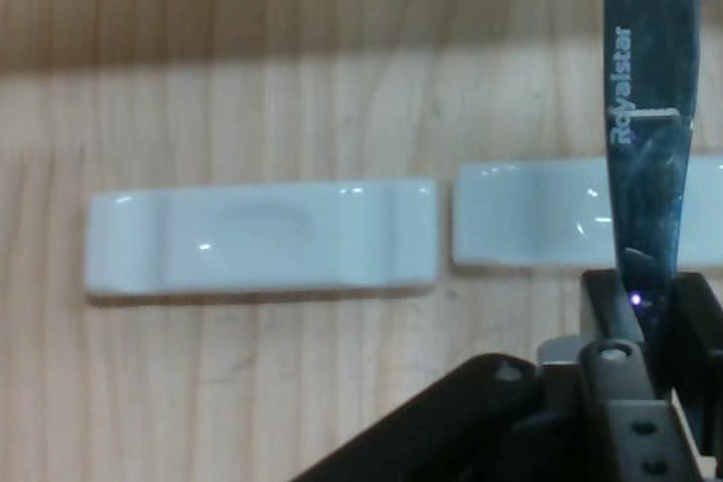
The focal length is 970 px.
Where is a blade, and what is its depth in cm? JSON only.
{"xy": [653, 2], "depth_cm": 17.8}
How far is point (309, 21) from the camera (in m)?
0.332
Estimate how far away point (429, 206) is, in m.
0.305
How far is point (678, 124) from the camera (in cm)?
17.9
